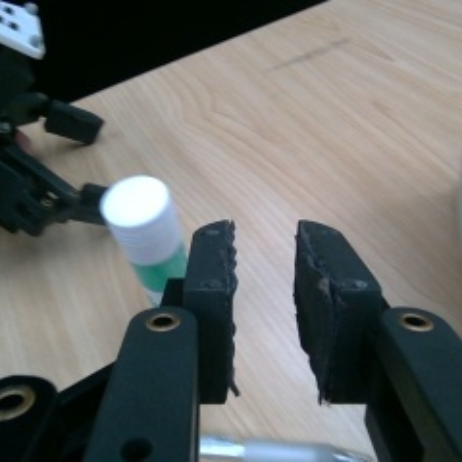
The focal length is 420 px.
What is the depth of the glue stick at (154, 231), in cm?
15.8
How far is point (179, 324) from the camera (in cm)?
7.0
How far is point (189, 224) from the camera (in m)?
0.27
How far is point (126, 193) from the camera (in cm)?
15.7
